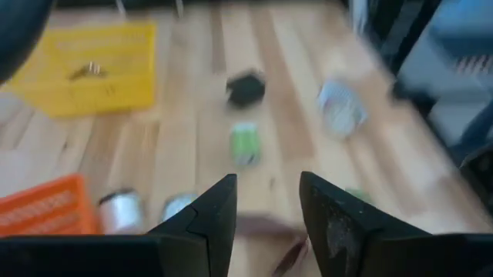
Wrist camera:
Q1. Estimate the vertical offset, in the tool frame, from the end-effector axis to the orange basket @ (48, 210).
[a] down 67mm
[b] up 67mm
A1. [a]

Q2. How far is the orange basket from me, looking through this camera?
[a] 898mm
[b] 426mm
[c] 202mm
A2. [c]

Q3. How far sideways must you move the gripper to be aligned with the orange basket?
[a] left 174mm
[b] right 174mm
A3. [a]

